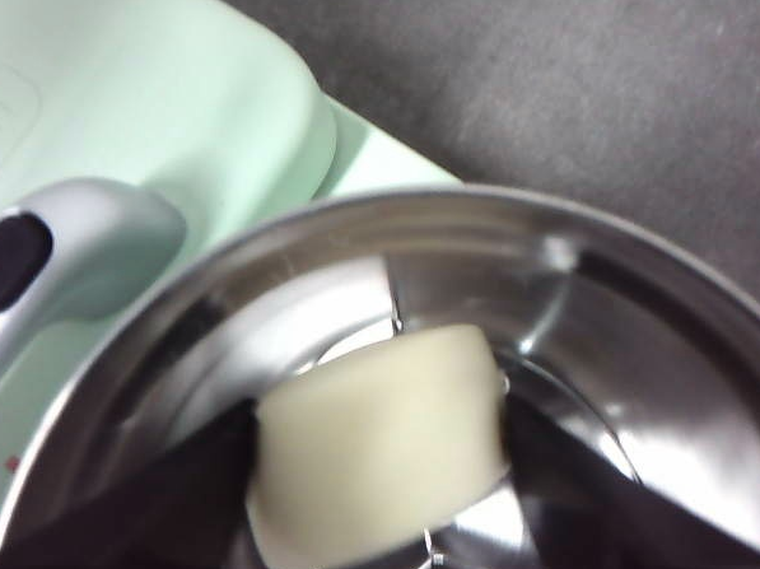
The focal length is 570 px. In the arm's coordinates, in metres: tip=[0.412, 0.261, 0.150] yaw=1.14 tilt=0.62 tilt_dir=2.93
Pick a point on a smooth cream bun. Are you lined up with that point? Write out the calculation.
Smooth cream bun: at (377, 439)
Spot straight below the gripper: (384, 416)
Offset right in the image ~ 0.001 m
Offset up in the image ~ -0.005 m
Image right, in the arm's axes = (cos(yaw), sin(yaw)) = (cos(1.14), sin(1.14)) = (0.418, 0.909)
Image up, in the arm's axes = (-sin(yaw), cos(yaw)) = (-0.909, 0.418)
Move = offset right * image right + offset up * image up = 0.001 * (0.418, 0.909) + (-0.005) * (-0.909, 0.418) = (0.005, -0.001) m
New position = tip + move = (0.412, 0.261) + (0.005, -0.001) = (0.417, 0.260) m
Distance to move = sqrt(0.005**2 + (-0.001)**2) = 0.005 m
Lined up (within 0.02 m)? 0.005 < 0.02, so yes
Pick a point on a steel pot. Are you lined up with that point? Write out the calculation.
Steel pot: at (635, 345)
Spot straight below the gripper: (384, 416)
Offset right in the image ~ 0.049 m
Offset up in the image ~ 0.014 m
Image right, in the arm's axes = (cos(yaw), sin(yaw)) = (cos(1.14), sin(1.14)) = (0.418, 0.909)
Image up, in the arm's axes = (-sin(yaw), cos(yaw)) = (-0.909, 0.418)
Move = offset right * image right + offset up * image up = 0.049 * (0.418, 0.909) + 0.014 * (-0.909, 0.418) = (0.008, 0.050) m
New position = tip + move = (0.412, 0.261) + (0.008, 0.050) = (0.420, 0.311) m
Distance to move = sqrt(0.008**2 + 0.050**2) = 0.051 m
Lined up (within 0.02 m)? 0.051 >= 0.02, so no
